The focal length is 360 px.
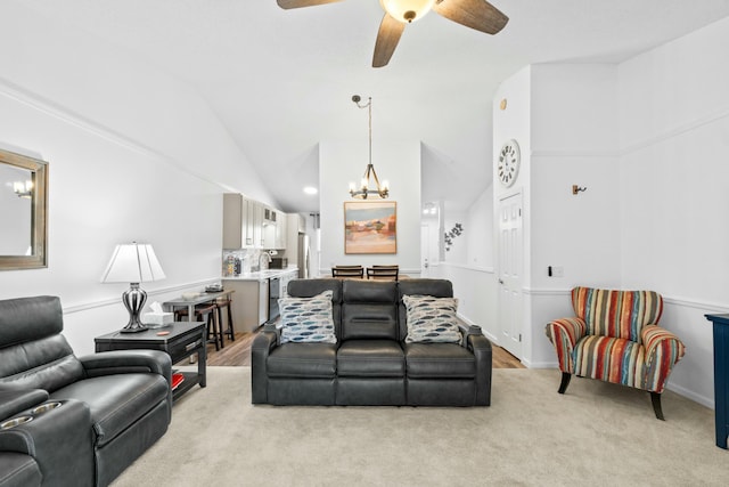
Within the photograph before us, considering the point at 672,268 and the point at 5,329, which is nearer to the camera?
the point at 5,329

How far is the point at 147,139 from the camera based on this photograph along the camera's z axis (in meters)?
3.76

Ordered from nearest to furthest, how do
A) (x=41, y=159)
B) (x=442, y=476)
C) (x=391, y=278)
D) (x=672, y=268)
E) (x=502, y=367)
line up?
1. (x=442, y=476)
2. (x=41, y=159)
3. (x=672, y=268)
4. (x=502, y=367)
5. (x=391, y=278)

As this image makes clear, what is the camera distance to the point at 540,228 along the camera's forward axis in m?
3.82

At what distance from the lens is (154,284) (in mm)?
3938

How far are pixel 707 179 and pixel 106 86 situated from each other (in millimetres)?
5188

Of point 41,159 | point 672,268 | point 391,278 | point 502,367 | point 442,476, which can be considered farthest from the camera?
point 391,278

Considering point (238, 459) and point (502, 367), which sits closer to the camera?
point (238, 459)

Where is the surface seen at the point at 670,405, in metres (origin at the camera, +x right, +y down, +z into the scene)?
(2.44, 1.29, 2.87)

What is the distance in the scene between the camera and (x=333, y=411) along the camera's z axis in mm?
2732

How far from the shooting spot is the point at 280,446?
2.25 meters

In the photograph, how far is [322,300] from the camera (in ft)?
10.7

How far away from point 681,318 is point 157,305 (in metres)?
4.61

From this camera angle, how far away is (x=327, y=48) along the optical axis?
12.0 feet

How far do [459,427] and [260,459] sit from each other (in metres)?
1.32

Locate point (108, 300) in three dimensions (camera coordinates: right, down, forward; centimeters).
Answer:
(-229, 51, 321)

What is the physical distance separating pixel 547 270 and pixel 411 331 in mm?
1755

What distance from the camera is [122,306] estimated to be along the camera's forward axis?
11.2ft

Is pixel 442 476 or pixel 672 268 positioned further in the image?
pixel 672 268

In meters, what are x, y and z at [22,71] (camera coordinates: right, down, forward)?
(-2.31, -1.16, 2.42)

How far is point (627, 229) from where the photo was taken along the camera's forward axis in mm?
3730

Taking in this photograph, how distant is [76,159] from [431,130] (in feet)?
15.3

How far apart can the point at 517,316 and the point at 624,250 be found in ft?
4.21
